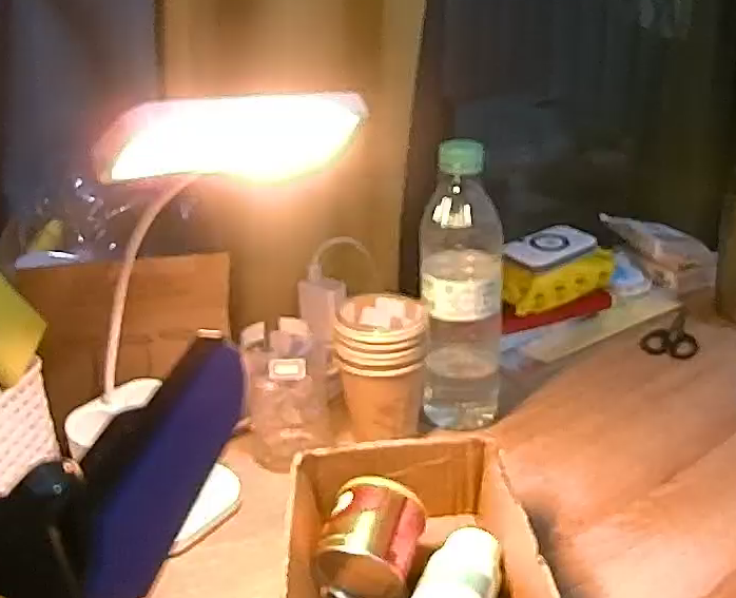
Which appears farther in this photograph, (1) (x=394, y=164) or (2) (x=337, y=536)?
(1) (x=394, y=164)

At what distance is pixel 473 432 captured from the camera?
0.530 m

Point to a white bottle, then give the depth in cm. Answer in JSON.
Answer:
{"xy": [456, 574], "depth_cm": 32.8}

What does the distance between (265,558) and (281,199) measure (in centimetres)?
31.8

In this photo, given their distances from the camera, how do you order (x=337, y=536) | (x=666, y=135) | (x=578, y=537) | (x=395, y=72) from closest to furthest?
1. (x=337, y=536)
2. (x=578, y=537)
3. (x=395, y=72)
4. (x=666, y=135)

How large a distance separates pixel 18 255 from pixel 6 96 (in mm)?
134

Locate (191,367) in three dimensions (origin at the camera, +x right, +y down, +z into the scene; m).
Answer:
(-0.030, 0.012, 0.108)

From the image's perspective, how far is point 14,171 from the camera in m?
0.472

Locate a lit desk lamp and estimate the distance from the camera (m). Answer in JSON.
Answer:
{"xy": [234, 141], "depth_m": 0.286}

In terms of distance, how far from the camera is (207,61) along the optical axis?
504 mm

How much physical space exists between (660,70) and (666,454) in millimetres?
838

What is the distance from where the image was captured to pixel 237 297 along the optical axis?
24.66 inches

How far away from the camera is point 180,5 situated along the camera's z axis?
1.491 ft

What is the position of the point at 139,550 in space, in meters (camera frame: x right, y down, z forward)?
(-0.034, 0.037, 0.086)

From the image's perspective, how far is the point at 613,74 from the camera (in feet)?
3.096

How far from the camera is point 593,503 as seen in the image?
0.437 m

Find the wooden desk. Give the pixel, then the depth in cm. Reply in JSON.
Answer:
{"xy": [714, 521], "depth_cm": 39.7}

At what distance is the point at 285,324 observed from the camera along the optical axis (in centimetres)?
49.9

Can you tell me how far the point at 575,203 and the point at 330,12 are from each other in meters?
0.565

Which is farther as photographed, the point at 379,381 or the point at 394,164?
the point at 394,164
